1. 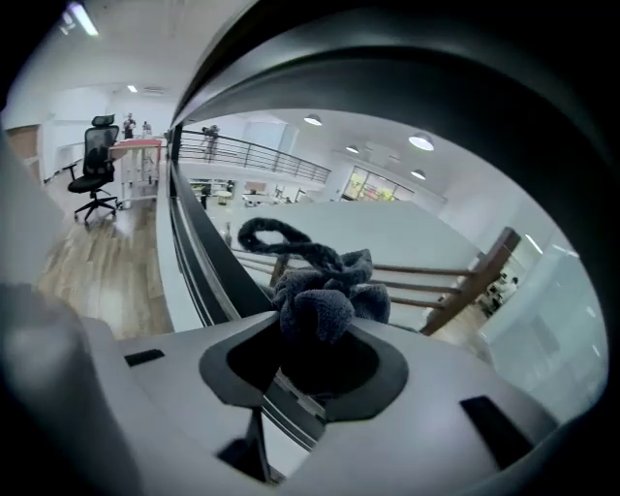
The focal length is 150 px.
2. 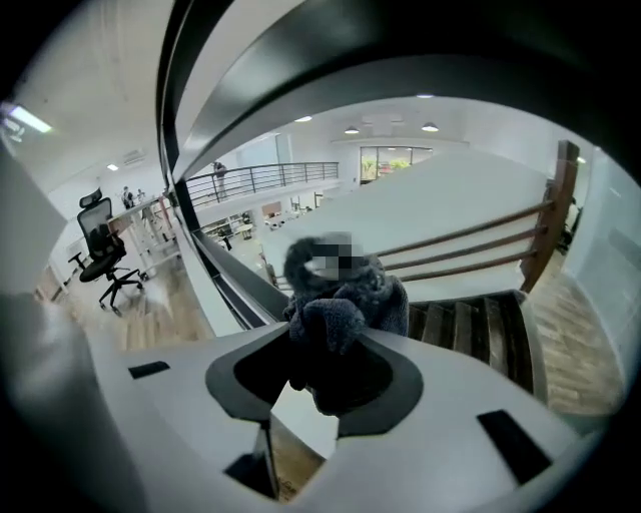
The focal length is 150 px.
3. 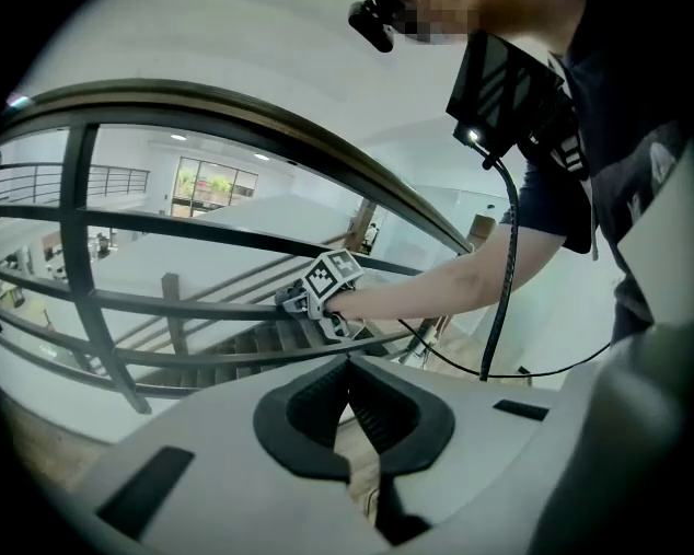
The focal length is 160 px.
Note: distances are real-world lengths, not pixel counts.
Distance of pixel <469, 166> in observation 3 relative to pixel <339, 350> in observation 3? 3.77 metres
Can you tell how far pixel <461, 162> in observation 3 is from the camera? 2.47 metres
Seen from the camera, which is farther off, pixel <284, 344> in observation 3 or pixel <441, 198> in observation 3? Pixel <441, 198> in observation 3
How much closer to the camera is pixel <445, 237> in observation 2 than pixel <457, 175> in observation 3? 1.47 metres
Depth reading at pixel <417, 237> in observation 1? 1.15 metres
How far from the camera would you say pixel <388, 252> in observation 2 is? 1.54 metres
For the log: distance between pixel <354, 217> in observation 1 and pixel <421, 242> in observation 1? 0.72 metres
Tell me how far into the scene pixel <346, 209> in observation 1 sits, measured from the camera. 1.58 metres
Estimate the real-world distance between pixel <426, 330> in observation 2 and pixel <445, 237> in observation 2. 0.83 metres
